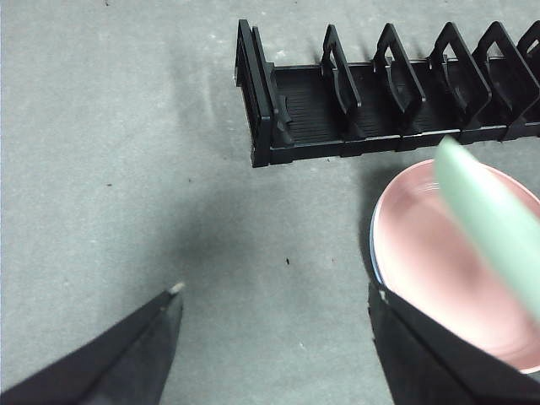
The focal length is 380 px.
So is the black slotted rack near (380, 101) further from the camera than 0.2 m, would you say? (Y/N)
Y
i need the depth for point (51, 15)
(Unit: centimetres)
About 43.5 cm
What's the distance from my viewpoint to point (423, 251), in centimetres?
About 36.9 cm
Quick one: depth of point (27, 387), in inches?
About 2.8 in
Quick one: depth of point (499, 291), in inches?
About 14.1 in
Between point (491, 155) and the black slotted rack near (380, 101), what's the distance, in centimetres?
About 14.3 cm
